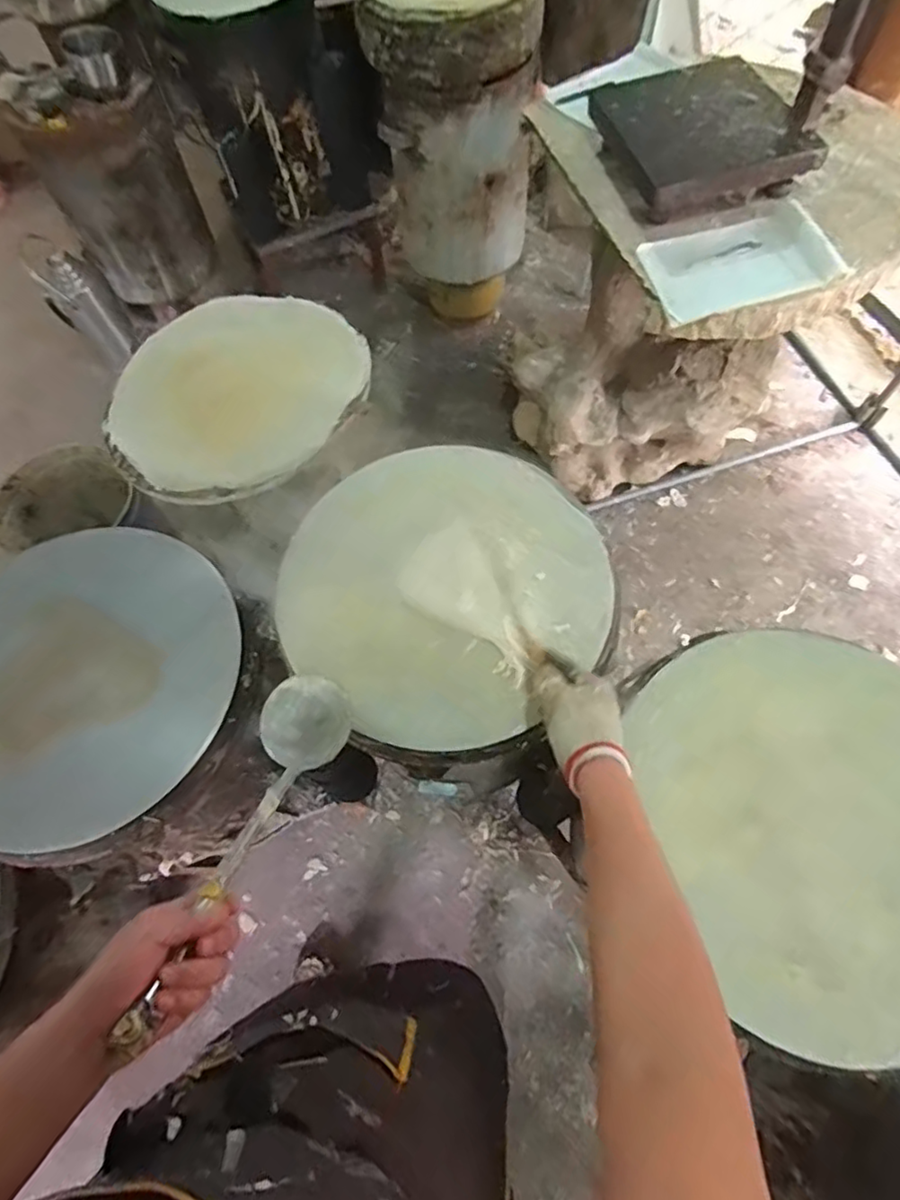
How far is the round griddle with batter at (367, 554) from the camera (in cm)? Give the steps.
Opposite edges: (272, 603), (616, 603)
True size ≈ 40.4 cm
Size in the image = 616 − 272 = 344 px
Focal length ≈ 600 px
Distance from the camera = focal length × true size / size in the image = 600 × 40.4 / 344 = 70.5 cm
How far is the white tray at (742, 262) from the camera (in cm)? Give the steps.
Opposite edges: (651, 291), (827, 237)
True size ≈ 32.0 cm
Size in the image = √((827 − 651)² + (291 − 237)²) = 184 px
Distance from the camera = focal length × true size / size in the image = 600 × 32.0 / 184 = 104.3 cm
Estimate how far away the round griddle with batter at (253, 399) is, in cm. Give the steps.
Opposite edges: (112, 396), (368, 396)
True size ≈ 37.7 cm
Size in the image = 368 − 112 = 256 px
Distance from the camera = focal length × true size / size in the image = 600 × 37.7 / 256 = 88.4 cm
